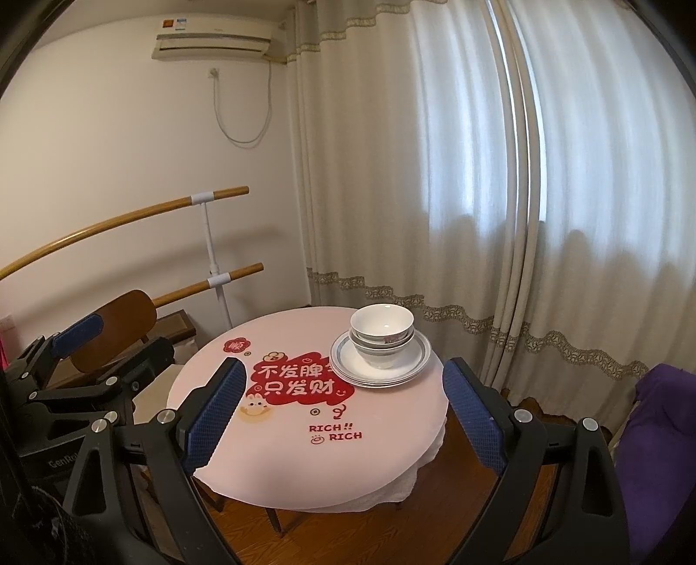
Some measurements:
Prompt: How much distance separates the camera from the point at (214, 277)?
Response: The depth is 1.325 m.

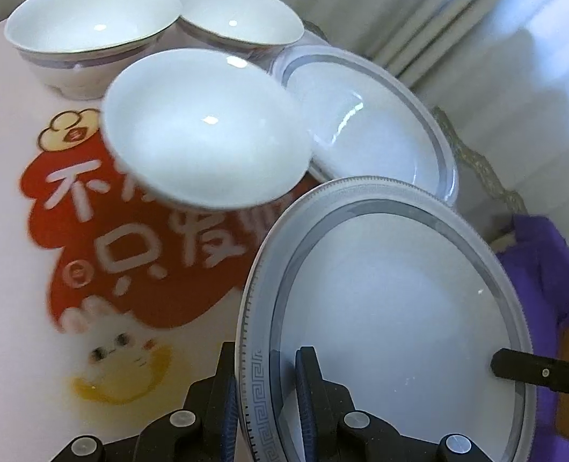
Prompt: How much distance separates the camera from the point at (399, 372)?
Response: The depth is 0.153 m.

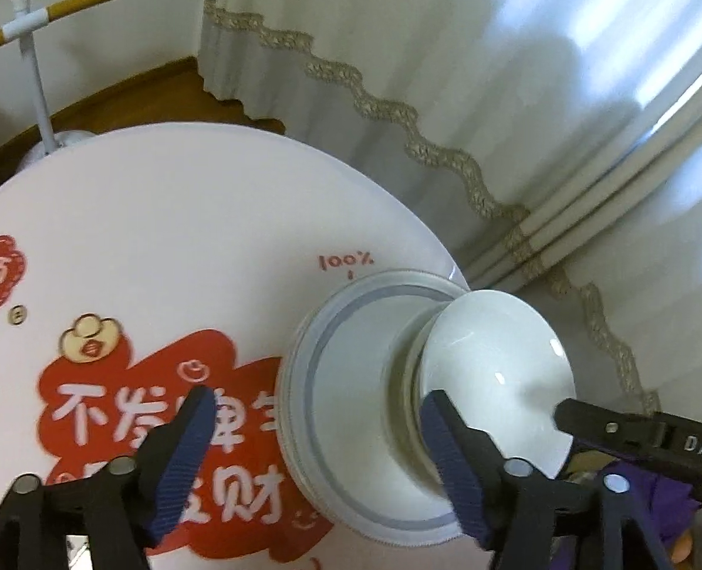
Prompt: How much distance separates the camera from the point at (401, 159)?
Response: The depth is 0.972 m.

